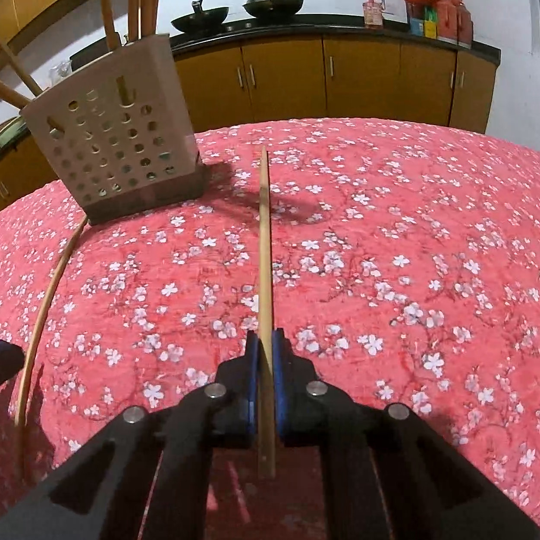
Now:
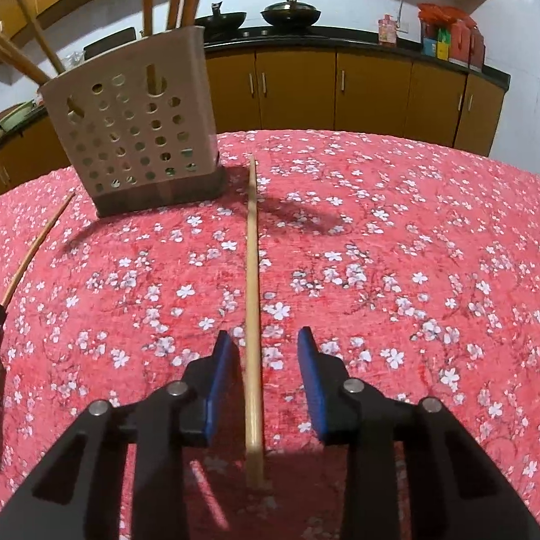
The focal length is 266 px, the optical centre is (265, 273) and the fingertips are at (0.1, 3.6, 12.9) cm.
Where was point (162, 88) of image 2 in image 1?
[133, 98]
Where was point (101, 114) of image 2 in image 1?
[80, 129]
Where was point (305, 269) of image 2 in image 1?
[282, 260]
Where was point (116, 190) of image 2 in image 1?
[103, 198]
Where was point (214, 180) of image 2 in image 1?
[195, 180]
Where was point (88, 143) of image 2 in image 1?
[72, 158]
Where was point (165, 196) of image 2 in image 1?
[149, 199]
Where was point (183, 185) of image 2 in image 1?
[165, 187]
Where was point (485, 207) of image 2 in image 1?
[475, 184]
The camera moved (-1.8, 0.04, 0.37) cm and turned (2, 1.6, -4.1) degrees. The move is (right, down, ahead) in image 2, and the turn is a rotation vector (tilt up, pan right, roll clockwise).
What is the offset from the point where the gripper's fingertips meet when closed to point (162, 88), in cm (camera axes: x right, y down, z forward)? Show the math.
In image 1: (133, 98)
Lens distortion: too large to triangulate
Depth by eye ≈ 13.7 cm
Right of the camera ≈ -6.9 cm
Down from the camera ≈ -12.5 cm
From the fingertips = (right, down, depth) - fingertips = (-6.9, -12.5, 13.7) - (0.1, 3.6, 12.9) = (-7.0, -16.1, 0.8) cm
Would closing now pinch that exact spot? no
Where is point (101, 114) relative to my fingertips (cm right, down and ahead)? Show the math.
In image 1: (80, 129)
Lens distortion: too large to triangulate
Depth by eye ≈ 14.1 cm
Right of the camera ≈ -12.0 cm
Down from the camera ≈ -11.7 cm
From the fingertips = (right, down, depth) - fingertips = (-12.0, -11.7, 14.1) - (0.1, 3.6, 12.9) = (-12.1, -15.3, 1.2) cm
Would closing now pinch that exact spot? no
